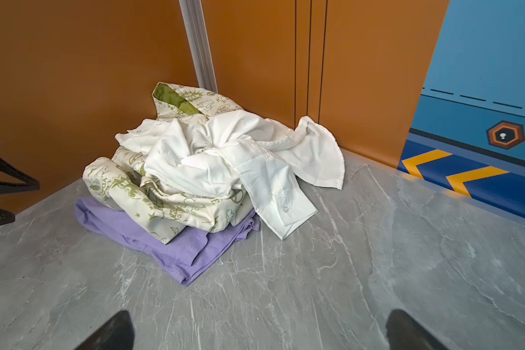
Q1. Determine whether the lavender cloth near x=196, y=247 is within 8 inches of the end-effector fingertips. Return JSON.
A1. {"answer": false}

